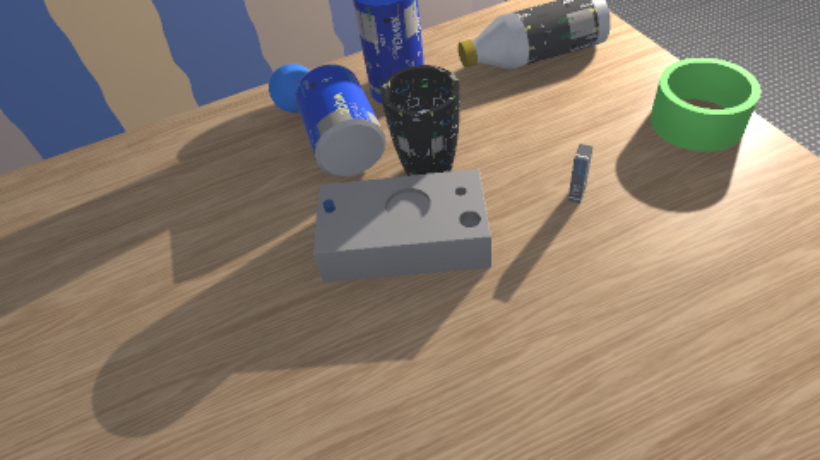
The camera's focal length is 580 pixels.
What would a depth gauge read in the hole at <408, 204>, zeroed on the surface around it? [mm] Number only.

6

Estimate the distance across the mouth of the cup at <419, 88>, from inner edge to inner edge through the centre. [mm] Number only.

62

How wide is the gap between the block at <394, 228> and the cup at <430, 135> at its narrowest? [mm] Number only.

12

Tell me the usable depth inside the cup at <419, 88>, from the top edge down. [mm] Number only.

107

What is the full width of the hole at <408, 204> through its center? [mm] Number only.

41

